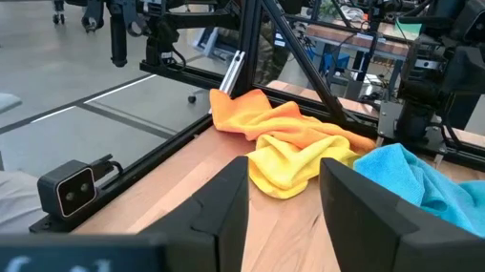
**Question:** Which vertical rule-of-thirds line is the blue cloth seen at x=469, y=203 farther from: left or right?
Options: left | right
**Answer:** left

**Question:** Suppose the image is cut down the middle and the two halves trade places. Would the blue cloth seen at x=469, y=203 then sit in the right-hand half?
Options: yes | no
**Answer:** no

